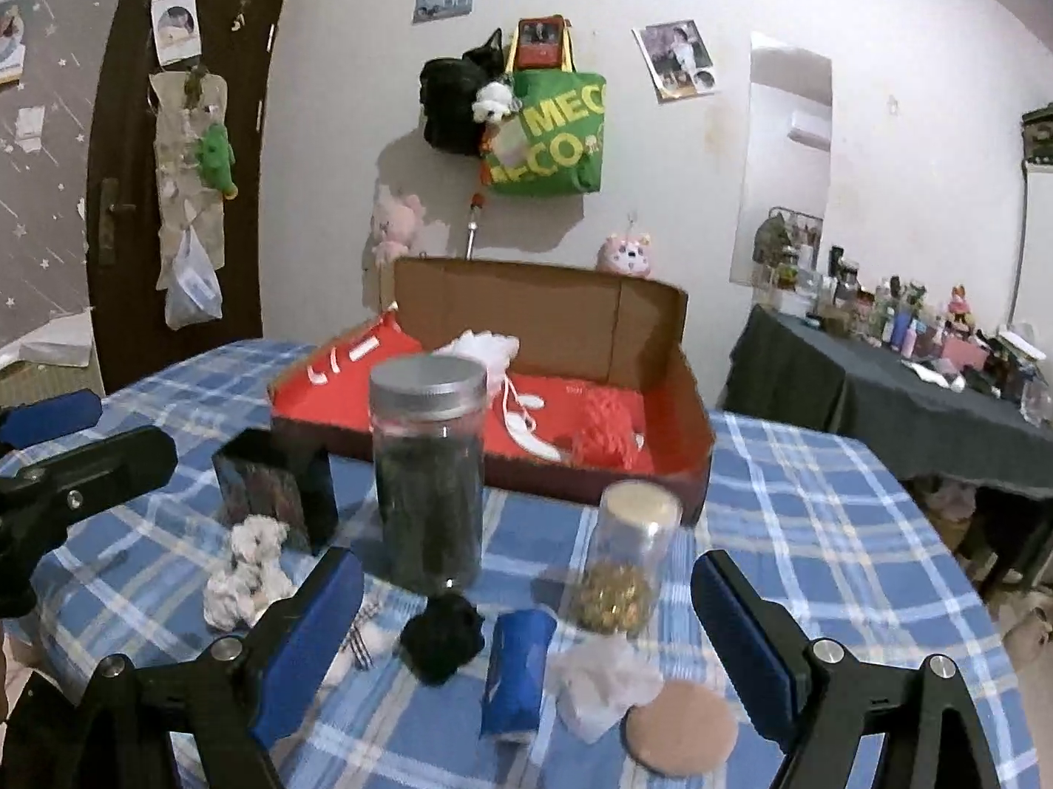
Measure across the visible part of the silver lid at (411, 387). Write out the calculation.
Actual size: about 5.3 cm
Endpoints: (370, 387), (486, 387)
Size in pixels = 486 - 370 = 116 px
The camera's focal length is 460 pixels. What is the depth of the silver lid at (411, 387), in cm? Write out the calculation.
Depth = focal length * actual size / size in pixels = 460 * 5.3 / 116 = 21.0 cm
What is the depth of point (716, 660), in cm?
20.8
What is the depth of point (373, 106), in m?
1.226
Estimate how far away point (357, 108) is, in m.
1.238
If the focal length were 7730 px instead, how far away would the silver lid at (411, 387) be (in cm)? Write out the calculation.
Depth = focal length * actual size / size in pixels = 7730 * 5.3 / 116 = 353.2 cm
